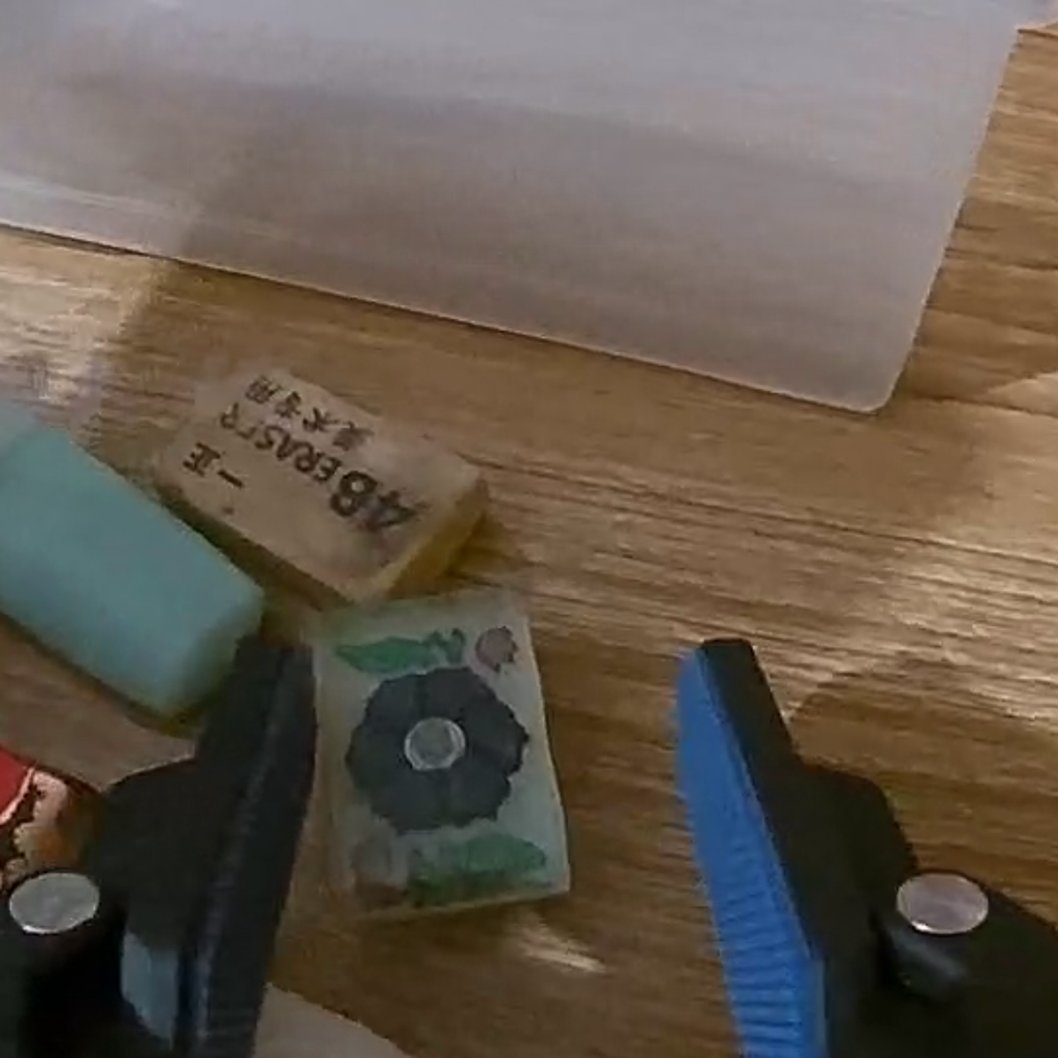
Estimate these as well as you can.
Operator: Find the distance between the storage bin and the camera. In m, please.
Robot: 0.135 m
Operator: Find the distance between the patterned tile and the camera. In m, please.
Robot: 0.126 m
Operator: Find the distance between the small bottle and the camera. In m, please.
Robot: 0.146 m
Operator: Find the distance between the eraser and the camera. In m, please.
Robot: 0.152 m
